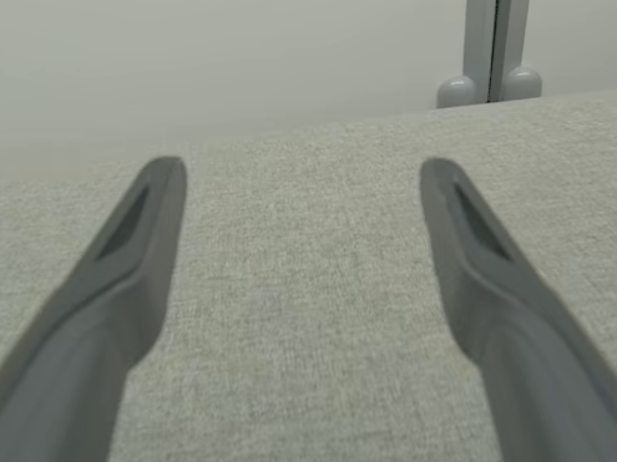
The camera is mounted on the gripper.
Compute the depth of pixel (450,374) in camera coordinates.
~0.174 meters
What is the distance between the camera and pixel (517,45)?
~0.576 meters
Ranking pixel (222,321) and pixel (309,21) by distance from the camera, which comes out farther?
pixel (309,21)
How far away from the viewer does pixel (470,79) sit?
~0.591 meters
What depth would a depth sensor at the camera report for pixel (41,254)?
~0.241 meters
